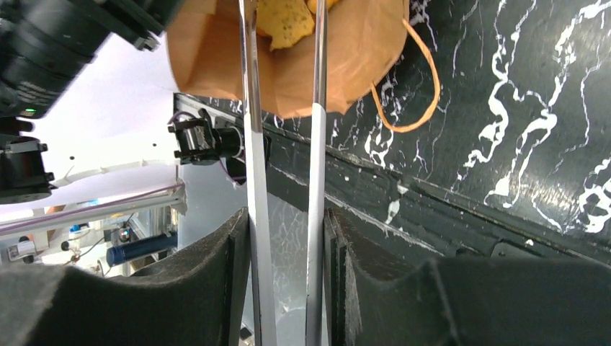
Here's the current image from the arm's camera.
Straight-line range from the fingertips to the bag @ (367, 35): eleven inches.
